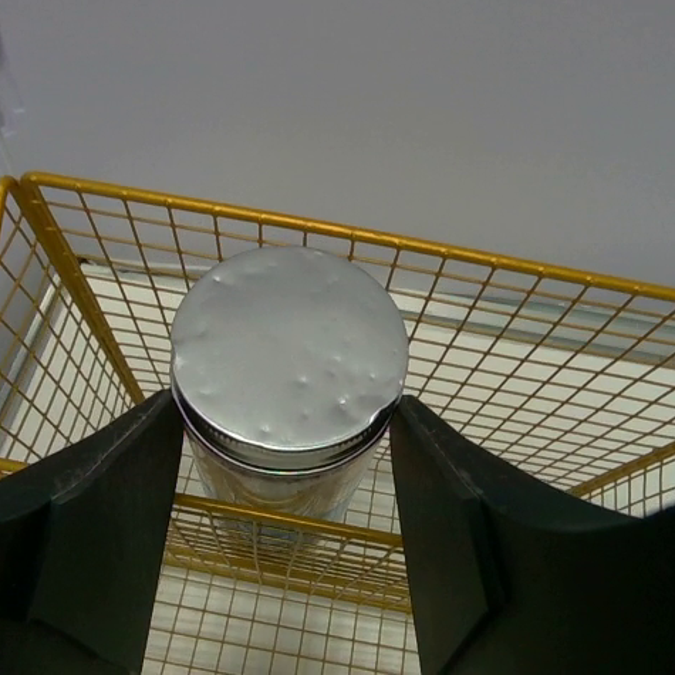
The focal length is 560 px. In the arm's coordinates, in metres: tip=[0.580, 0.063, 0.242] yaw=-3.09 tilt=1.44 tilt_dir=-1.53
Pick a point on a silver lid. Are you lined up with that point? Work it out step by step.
Silver lid: at (290, 347)
Spot straight below the gripper: (287, 406)
Gap right in the image ≈ -0.001 m
Gap up in the image ≈ 0.003 m
Image right, in the arm's axes = (cos(yaw), sin(yaw)) = (cos(-3.09), sin(-3.09)) = (-0.999, -0.052)
Image up, in the arm's axes = (-sin(yaw), cos(yaw)) = (0.052, -0.999)
Move = gap right × image right + gap up × image up = -0.001 × (-0.999, -0.052) + 0.003 × (0.052, -0.999) = (0.001, -0.003) m
Target = tip + move = (0.580, 0.063) + (0.001, -0.003) = (0.581, 0.060) m
Length of the move = √(0.001² + (-0.003)²) = 0.003 m
Lined up (within 0.02 m)? 0.003 < 0.02, so yes
